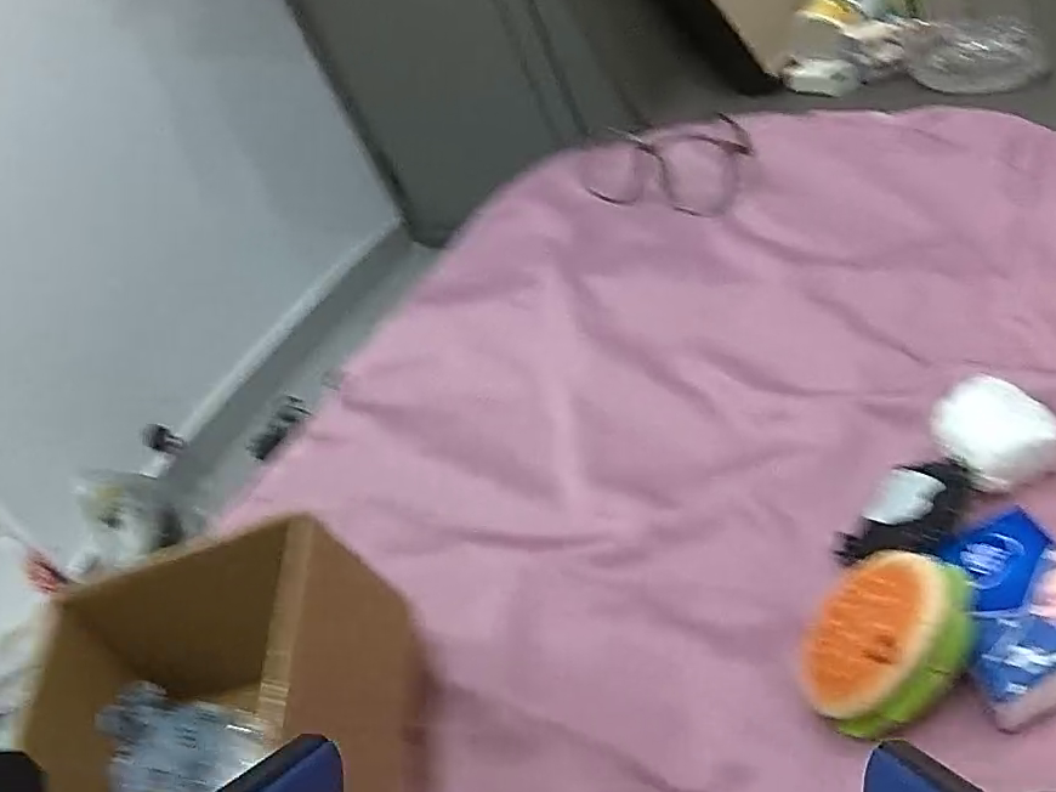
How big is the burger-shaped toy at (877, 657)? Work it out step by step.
Real span ~ 6.3 cm
Opposite edges: (830, 723), (945, 564)
Span in the image = sqrt((945 - 830)**2 + (723 - 564)**2) = 196 px
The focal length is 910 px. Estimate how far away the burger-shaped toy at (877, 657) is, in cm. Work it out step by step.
Depth = focal length * real span / span in the image = 910 * 6.3 / 196 = 29.2 cm
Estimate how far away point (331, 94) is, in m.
1.490
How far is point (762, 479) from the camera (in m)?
0.384
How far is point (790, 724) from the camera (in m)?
0.305
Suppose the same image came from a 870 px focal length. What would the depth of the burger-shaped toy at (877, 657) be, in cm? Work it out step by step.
Depth = focal length * real span / span in the image = 870 * 6.3 / 196 = 28.0 cm
